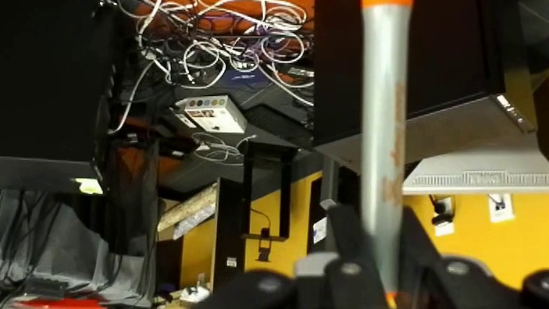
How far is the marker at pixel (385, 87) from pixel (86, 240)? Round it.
160 centimetres
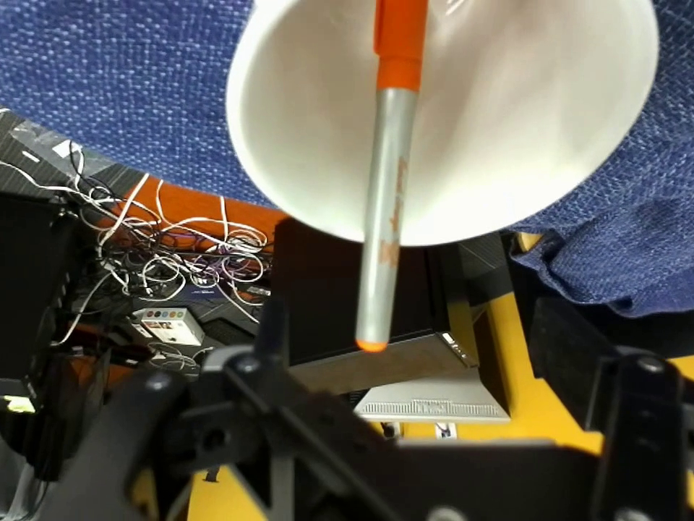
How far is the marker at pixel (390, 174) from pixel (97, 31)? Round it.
13 centimetres
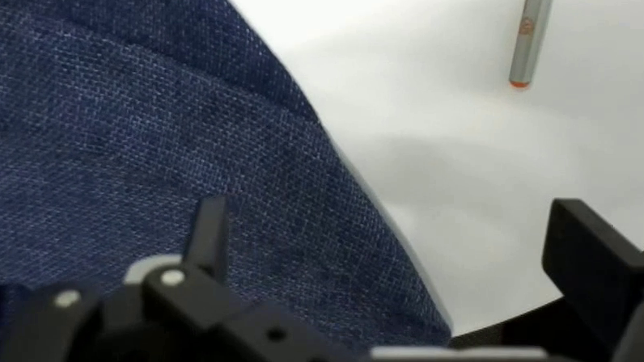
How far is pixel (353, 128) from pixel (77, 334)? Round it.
24 centimetres
